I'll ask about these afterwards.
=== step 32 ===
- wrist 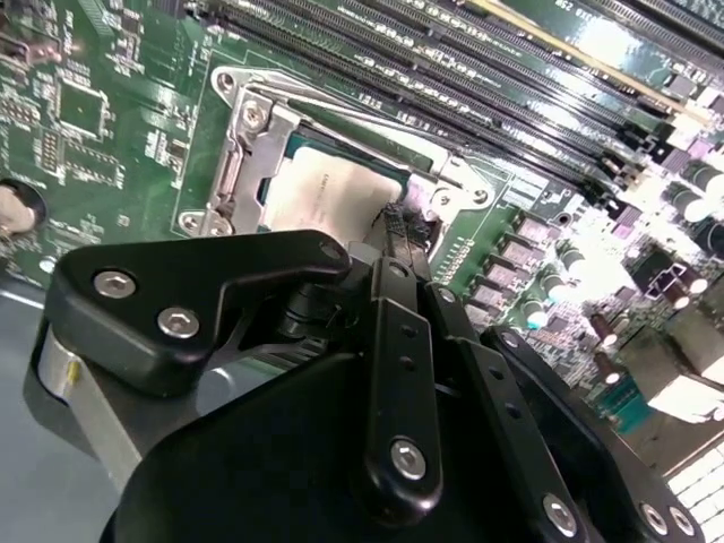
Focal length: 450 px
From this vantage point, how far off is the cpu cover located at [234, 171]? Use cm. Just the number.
15.6

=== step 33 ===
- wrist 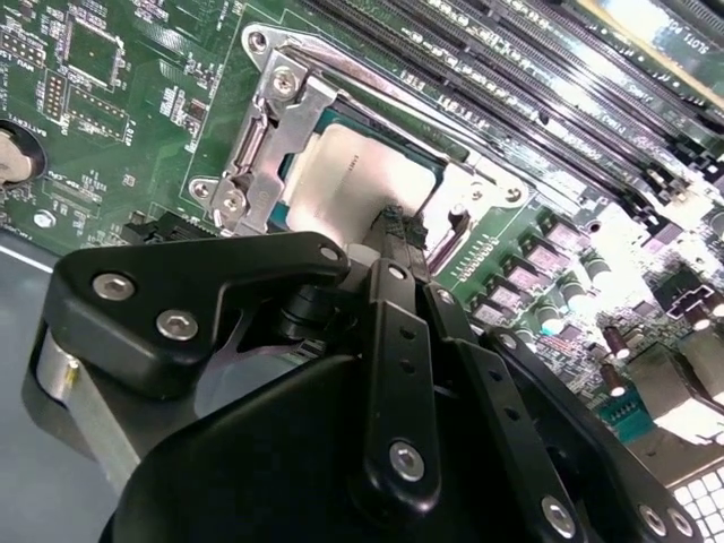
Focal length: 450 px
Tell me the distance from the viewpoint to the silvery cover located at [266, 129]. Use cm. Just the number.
14.1

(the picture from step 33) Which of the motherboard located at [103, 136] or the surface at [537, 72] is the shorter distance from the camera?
surface at [537, 72]

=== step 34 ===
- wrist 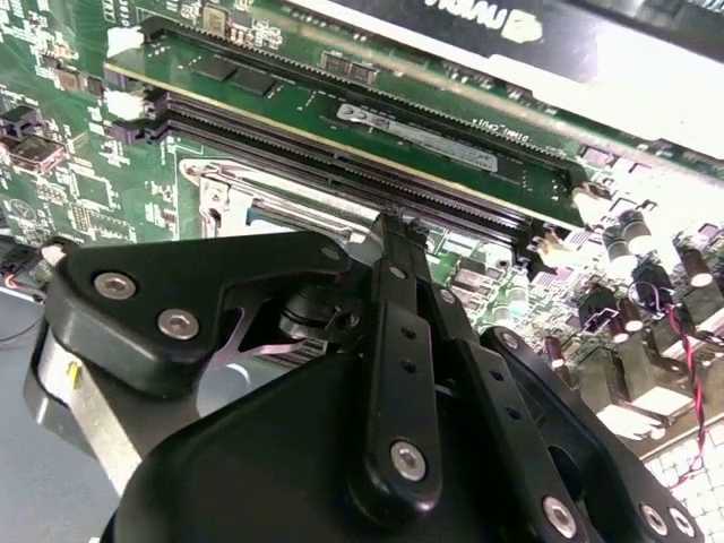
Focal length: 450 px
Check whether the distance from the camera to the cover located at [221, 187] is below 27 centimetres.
Yes

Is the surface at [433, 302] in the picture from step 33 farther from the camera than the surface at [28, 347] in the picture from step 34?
No

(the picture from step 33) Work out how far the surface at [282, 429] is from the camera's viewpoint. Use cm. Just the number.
6.6

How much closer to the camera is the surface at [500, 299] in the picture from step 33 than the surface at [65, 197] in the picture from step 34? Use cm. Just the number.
3.0

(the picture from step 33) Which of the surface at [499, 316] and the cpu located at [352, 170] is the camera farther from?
surface at [499, 316]

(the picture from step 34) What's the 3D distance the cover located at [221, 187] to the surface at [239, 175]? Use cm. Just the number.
0.8

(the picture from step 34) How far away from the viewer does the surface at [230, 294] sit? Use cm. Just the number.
8.7

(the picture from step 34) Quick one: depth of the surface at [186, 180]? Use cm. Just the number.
17.8

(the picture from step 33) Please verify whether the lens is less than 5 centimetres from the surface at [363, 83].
No

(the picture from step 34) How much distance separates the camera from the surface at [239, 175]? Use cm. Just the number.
16.9

